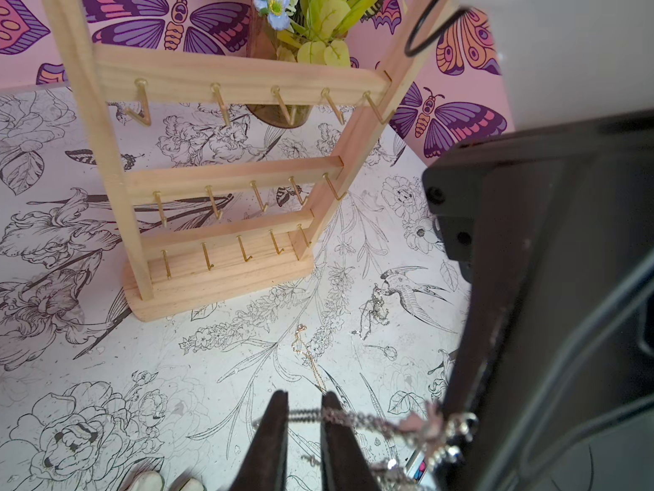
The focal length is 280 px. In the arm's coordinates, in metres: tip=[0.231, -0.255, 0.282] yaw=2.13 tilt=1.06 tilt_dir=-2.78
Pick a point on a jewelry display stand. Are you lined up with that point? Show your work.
Jewelry display stand: pixel (223, 177)
Where the gripper would land if lowered vertically: (226, 427)
Gap right in the picture ≈ -0.045 m
Gap up in the picture ≈ 0.169 m
Picture right, in the arm's axes = (cos(yaw), sin(yaw)) = (cos(2.13), sin(2.13)) = (-0.531, 0.848)
Picture up, in the arm's axes = (-sin(yaw), cos(yaw)) = (-0.848, -0.531)
Move = gap right × picture right + gap up × picture up = -0.045 × (-0.531, 0.848) + 0.169 × (-0.848, -0.531) = (-0.119, -0.128) m
Target = tip + move = (0.231, -0.255) + (-0.119, -0.128) = (0.112, -0.383) m
Distance to move = √((-0.119)² + (-0.128)²) = 0.175 m
Lined up (within 0.02 m)? 0.175 ≥ 0.02, so no
